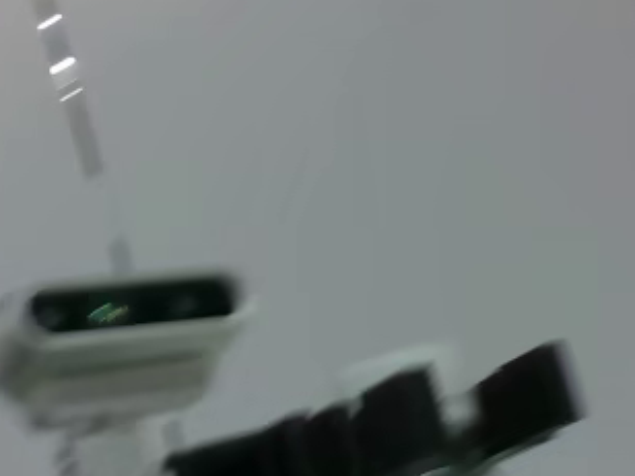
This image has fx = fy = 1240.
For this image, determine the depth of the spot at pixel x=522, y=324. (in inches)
About 33.1 in
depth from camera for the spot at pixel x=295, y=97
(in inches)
About 31.6 in
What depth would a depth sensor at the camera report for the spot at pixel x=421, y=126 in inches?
About 32.5 in
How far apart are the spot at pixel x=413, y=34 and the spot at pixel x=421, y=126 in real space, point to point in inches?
About 2.4 in
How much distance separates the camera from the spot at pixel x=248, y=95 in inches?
About 31.3 in
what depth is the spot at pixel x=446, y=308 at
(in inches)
About 32.5 in
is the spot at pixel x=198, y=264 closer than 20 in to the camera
No
